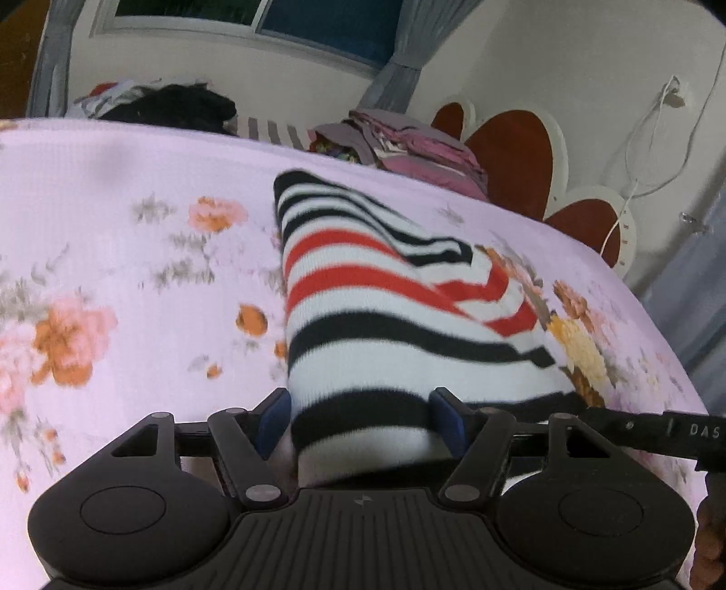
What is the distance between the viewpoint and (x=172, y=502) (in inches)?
2.03

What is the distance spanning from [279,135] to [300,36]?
2.057 ft

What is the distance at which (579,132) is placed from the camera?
3.321ft

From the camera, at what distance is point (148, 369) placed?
0.507ft

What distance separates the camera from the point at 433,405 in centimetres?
13.6

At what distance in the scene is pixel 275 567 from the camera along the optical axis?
41 millimetres

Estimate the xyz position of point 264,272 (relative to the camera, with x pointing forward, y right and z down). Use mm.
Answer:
(247, -75, -31)

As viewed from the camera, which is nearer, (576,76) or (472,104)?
(576,76)

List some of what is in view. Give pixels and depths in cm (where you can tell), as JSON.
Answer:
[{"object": "striped cloth", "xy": [272, 132], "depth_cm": 137.8}, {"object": "window", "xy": [282, 22]}, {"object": "pink floral bedsheet", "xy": [113, 218], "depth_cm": 22.1}]

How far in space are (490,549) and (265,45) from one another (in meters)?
1.918

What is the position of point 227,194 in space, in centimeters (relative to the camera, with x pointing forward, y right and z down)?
(30.4, -13.5, -11.9)

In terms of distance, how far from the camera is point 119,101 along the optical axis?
753mm

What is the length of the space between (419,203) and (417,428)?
41.9 centimetres

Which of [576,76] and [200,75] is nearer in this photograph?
[576,76]

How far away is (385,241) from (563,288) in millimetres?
405

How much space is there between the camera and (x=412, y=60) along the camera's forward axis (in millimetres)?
1447

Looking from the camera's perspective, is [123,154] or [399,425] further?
[123,154]

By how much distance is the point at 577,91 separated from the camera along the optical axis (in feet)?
3.237
